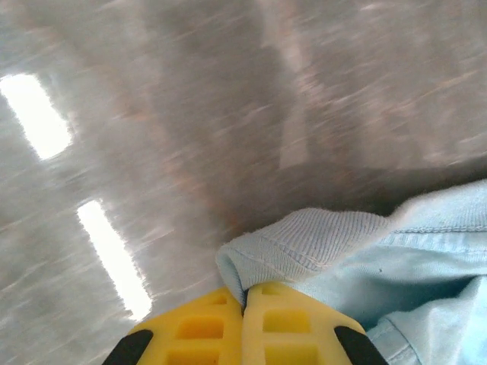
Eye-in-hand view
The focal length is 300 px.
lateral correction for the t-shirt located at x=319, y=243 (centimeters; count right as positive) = 2
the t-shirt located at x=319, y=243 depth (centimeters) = 9
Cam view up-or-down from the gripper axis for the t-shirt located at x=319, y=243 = up
